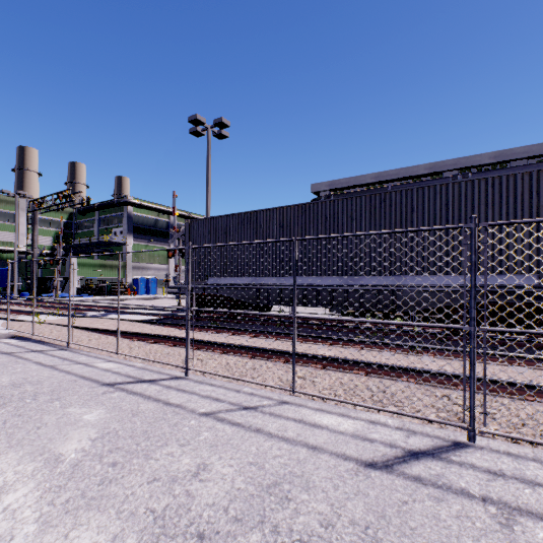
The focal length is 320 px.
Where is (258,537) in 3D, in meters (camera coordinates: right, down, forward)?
(-0.08, 1.67, 1.98)

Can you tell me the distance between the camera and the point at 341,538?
193 centimetres

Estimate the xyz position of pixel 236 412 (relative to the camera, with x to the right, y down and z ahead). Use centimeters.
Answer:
(-42, 173, 393)

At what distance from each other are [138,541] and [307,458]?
1.43 m

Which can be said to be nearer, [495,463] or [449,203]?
[495,463]

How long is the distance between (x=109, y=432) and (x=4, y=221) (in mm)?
62160

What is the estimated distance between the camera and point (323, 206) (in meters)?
10.2

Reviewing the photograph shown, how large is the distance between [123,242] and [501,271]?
168 feet

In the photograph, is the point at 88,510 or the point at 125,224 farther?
the point at 125,224

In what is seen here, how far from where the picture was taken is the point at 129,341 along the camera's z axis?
7.86 m

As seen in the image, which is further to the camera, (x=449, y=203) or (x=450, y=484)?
(x=449, y=203)

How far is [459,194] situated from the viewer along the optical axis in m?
8.10

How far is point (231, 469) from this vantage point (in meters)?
2.69

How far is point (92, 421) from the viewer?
3652 millimetres

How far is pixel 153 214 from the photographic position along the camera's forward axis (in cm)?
5424

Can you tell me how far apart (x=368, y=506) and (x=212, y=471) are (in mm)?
1259

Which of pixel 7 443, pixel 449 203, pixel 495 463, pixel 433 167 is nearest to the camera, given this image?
pixel 495 463

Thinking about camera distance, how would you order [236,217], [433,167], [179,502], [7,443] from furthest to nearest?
[433,167] → [236,217] → [7,443] → [179,502]

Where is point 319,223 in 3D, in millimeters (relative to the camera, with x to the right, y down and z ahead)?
(1503, -1480, 10213)

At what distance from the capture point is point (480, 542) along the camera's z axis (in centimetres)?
189

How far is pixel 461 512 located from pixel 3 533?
10.7 ft

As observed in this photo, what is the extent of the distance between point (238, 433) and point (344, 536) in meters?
1.62

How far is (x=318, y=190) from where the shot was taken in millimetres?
29019
